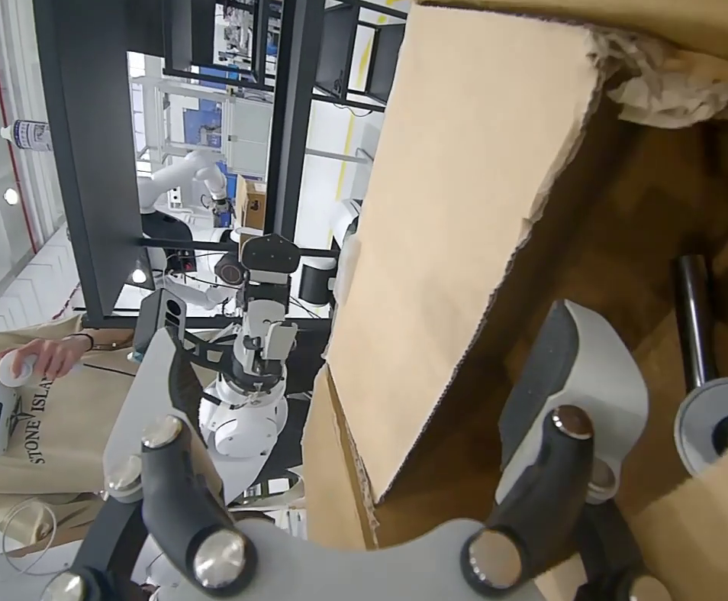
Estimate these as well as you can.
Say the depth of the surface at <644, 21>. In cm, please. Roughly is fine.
6 cm

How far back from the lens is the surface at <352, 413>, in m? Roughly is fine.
0.23 m

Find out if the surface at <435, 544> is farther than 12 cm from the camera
no

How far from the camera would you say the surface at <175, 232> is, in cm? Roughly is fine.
129 cm

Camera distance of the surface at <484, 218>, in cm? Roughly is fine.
11 cm

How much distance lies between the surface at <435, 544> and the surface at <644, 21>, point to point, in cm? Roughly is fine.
10 cm

